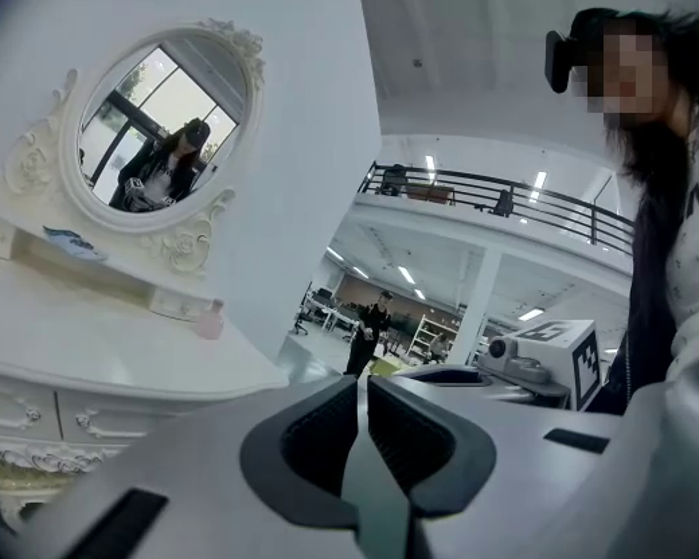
> How far is point (x=514, y=273) located from point (x=484, y=148)? [m]
2.90 m
> Is the camera more than 2 m away from point (x=484, y=148)?
yes
> Which object has the greater depth, point (x=442, y=110) or point (x=514, y=273)?
point (x=442, y=110)
